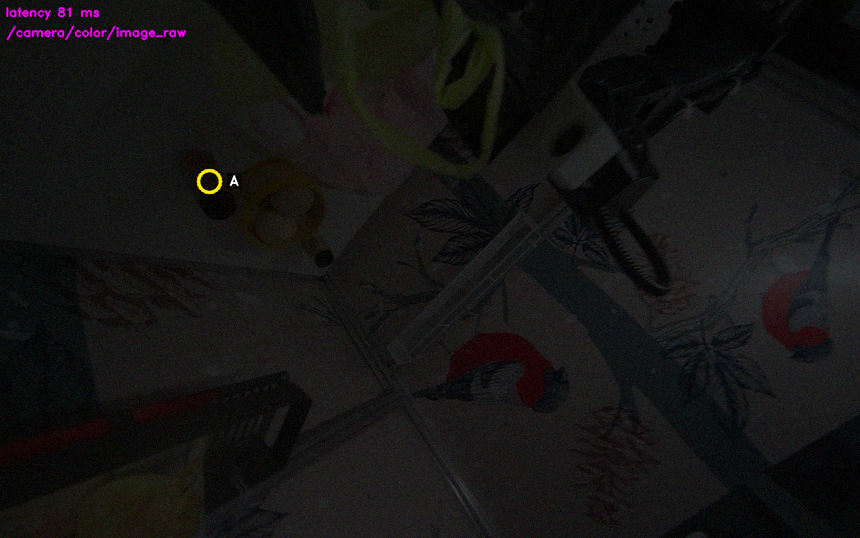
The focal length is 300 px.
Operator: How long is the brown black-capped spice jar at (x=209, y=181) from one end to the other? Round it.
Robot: 11 cm
